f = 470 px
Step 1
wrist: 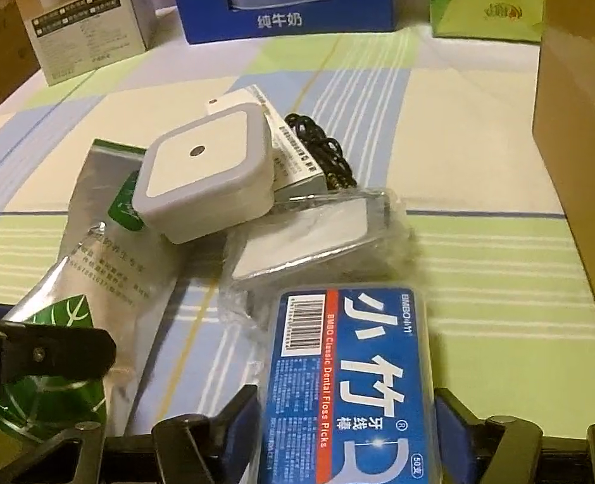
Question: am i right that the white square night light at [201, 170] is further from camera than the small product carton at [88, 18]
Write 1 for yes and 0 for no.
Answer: 0

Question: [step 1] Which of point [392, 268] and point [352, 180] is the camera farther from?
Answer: point [352, 180]

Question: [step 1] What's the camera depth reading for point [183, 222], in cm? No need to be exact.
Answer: 20

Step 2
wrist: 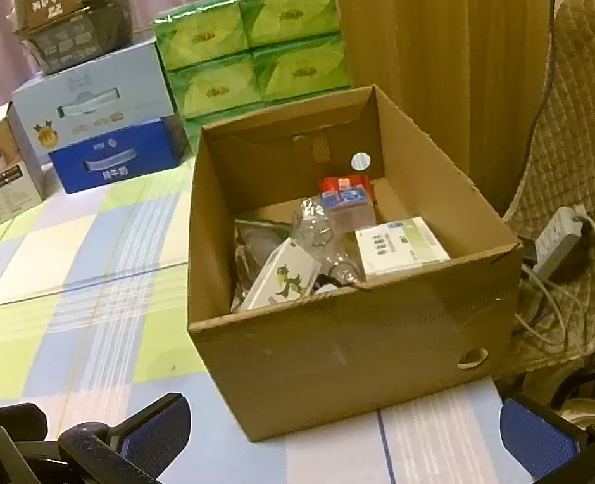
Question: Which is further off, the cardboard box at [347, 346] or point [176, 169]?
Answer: point [176, 169]

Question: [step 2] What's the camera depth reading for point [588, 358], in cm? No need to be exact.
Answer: 67

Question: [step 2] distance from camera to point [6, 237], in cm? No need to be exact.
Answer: 72

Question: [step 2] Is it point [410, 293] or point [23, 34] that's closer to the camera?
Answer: point [410, 293]

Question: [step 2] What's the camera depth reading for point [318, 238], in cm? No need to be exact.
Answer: 43

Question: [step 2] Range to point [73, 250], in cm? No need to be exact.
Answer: 64

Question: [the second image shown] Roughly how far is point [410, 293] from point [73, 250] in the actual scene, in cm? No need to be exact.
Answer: 54

